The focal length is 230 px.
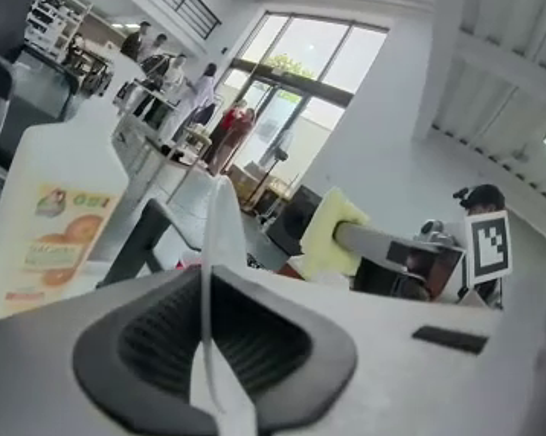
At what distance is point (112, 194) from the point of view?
6.78 inches

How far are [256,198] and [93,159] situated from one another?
3.835 meters

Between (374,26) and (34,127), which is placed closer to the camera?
(34,127)

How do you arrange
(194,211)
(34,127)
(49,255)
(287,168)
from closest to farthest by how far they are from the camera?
(34,127), (49,255), (194,211), (287,168)

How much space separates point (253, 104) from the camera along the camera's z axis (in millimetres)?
4767

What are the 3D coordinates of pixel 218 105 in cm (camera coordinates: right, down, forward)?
(-124.9, -274.9, 511.0)

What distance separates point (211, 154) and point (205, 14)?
4195 mm

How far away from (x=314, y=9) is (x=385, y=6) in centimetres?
160.3

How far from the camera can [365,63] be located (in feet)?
12.723

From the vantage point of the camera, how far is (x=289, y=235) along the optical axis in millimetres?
3259

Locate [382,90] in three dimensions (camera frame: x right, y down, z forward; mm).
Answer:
(1934, -1972, 3481)

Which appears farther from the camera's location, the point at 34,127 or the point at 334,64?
the point at 334,64

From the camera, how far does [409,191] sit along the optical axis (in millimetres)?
3320

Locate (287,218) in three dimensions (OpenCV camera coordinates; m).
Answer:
(0.197, 0.013, 3.248)

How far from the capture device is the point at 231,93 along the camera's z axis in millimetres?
5004

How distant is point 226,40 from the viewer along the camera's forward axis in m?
4.845

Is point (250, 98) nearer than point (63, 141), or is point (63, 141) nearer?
point (63, 141)

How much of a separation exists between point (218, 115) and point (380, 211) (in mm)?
4051

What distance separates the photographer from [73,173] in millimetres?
130

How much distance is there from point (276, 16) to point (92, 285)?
6927 mm

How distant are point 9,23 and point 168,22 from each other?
558.6cm

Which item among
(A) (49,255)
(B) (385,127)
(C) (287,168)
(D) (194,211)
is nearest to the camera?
(A) (49,255)

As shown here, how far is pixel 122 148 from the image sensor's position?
6.942 feet
